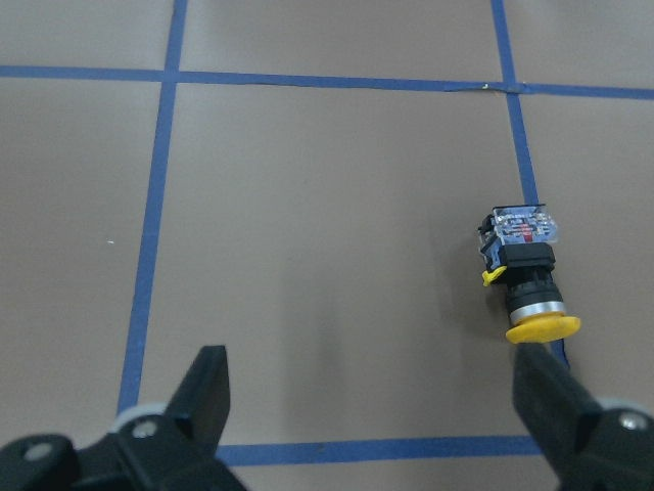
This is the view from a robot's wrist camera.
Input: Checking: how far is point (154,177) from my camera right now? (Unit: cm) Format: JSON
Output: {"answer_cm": 29.8}
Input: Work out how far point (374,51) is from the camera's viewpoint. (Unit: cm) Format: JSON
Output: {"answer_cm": 35.1}
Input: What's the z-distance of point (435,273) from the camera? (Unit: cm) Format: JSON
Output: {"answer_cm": 29.0}
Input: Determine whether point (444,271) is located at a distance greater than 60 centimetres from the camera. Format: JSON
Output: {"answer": false}
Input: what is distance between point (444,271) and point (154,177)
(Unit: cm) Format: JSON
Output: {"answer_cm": 18.8}
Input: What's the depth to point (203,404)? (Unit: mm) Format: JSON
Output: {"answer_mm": 120}
